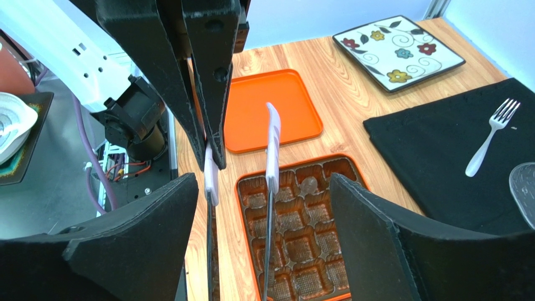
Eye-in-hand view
The sideways direction that takes the gripper toward the orange box @ (311, 277) is right.
toward the orange box @ (311, 277), the camera-relative depth direction for the orange lid @ (276, 87): closer
Sliding the orange box @ (311, 277) over to the orange lid @ (276, 87) would move it in the image in this vertical direction: up.
Horizontally, the orange lid @ (276, 87) falls on this side of the gripper in the photo: right
